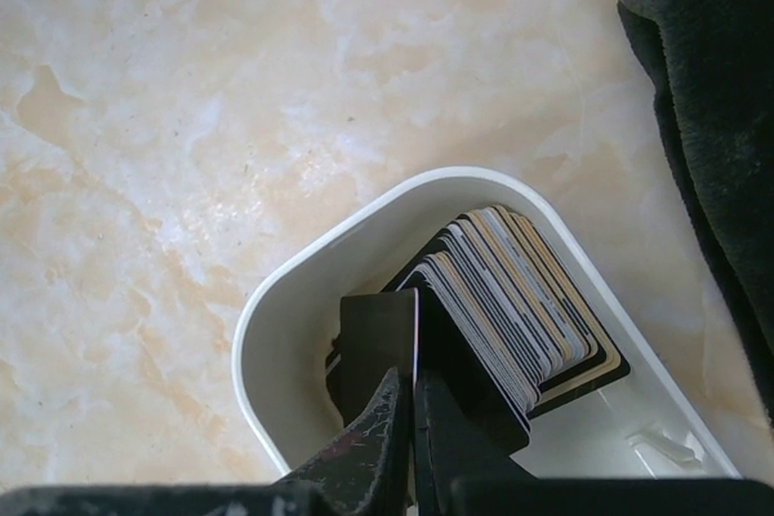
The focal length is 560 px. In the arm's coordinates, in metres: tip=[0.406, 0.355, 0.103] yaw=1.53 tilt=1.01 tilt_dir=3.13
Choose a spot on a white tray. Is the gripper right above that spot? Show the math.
White tray: pixel (627, 432)
Spot straight below the gripper: (432, 382)
Error right in the image ≈ 0.078 m
Error up in the image ≈ -0.020 m
Image right, in the arm's axes = (cos(yaw), sin(yaw)) = (cos(1.53), sin(1.53)) = (0.041, 0.999)
Image up, in the arm's axes = (-sin(yaw), cos(yaw)) = (-0.999, 0.041)
Move = error right × image right + error up × image up = 0.078 × (0.041, 0.999) + (-0.020) × (-0.999, 0.041) = (0.023, 0.077) m
Target = tip + move = (0.406, 0.355) + (0.023, 0.077) = (0.429, 0.432) m
Distance to move = √(0.023² + 0.077²) = 0.080 m
Lined up (within 0.02 m)? 0.080 ≥ 0.02, so no
